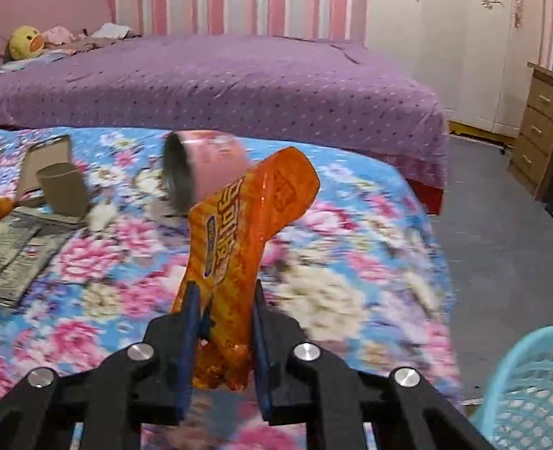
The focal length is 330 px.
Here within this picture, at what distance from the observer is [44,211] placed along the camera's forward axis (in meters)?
0.291

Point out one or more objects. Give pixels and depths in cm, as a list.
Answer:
- cardboard tube (65,187): 25.9 cm
- tipped pink can (205,173): 27.1 cm
- silver wrapper (12,259): 21.6 cm
- crumpled orange snack wrapper (253,222): 11.5 cm
- floral-cloth table (349,281): 24.3 cm

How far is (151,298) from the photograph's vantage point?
0.725 feet

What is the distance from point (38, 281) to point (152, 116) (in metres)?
0.845

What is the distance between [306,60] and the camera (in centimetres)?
121.6

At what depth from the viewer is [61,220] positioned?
10.56 inches

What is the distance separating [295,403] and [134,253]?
0.225 metres

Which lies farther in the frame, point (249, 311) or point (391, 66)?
point (391, 66)

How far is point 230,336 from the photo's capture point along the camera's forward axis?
0.101 meters

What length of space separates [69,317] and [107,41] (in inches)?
97.69

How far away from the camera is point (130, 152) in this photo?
380 mm

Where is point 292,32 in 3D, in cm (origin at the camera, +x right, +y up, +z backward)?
(19.3, 162.8, -249.4)

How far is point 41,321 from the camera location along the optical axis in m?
0.185

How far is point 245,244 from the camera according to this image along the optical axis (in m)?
0.110

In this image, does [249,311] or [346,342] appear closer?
[249,311]

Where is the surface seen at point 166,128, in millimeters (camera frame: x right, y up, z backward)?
(-341, 304, -969)

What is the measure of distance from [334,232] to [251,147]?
17.7 centimetres

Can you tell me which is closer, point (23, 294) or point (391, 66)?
point (23, 294)
